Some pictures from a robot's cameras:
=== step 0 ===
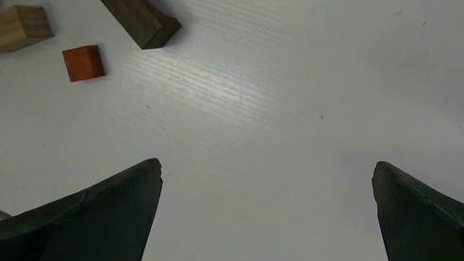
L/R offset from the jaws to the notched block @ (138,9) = 10.9 cm to the left
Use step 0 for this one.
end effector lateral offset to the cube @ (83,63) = 17.6 cm to the left
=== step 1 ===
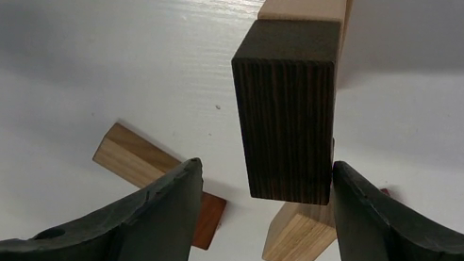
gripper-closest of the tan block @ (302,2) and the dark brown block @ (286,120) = The dark brown block
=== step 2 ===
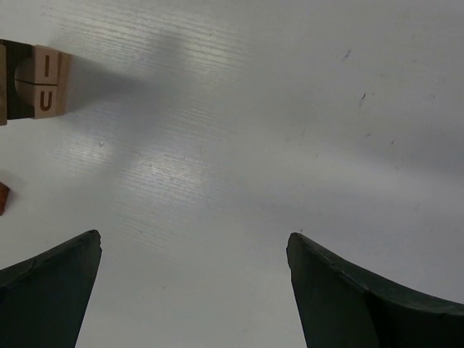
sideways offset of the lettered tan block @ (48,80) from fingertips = 13.8 cm to the left
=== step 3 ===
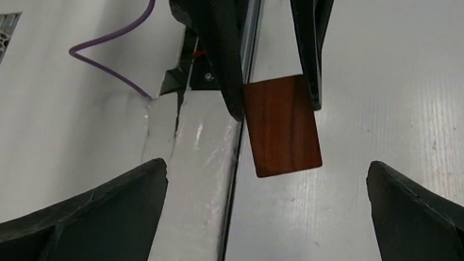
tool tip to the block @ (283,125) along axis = 2.1 cm
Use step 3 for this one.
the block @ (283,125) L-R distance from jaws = 0.7 cm to the right
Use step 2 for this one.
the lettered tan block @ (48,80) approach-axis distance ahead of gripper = 18.7 cm
